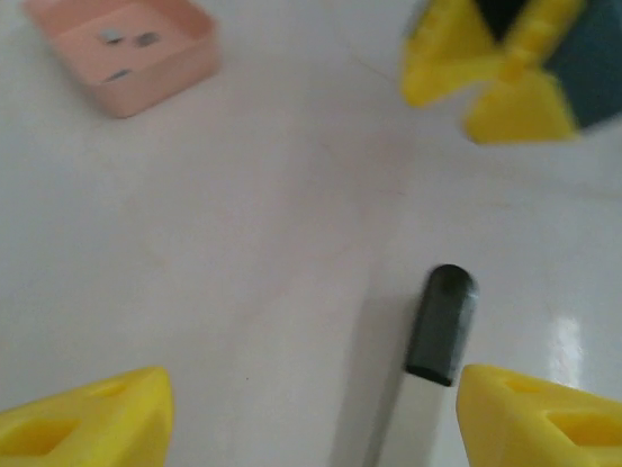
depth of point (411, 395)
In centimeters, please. 21.8
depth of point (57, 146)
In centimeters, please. 37.8
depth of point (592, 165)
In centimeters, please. 35.3
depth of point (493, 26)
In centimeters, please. 22.6
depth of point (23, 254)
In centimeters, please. 32.0
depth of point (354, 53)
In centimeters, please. 43.7
